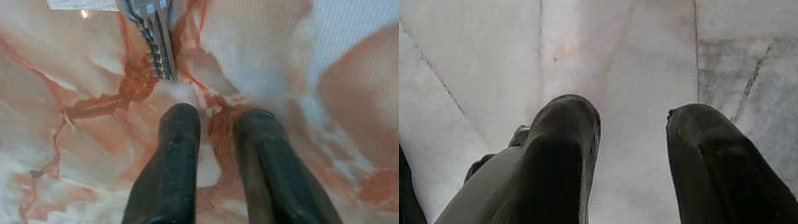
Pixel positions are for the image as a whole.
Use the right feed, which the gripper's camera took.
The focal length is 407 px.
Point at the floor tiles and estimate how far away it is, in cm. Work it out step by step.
Location: (468, 38)
Endpoints: (441, 81), (541, 15)
Apparent size = sqrt((541 - 441)^2 + (81 - 15)^2) = 120 px
Actual size: about 18.6 cm
Depth = focal length * actual size / apparent size = 407 * 18.6 / 120 = 63.1 cm
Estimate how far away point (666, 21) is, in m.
0.643
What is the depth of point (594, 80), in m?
0.644
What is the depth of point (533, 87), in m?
0.640
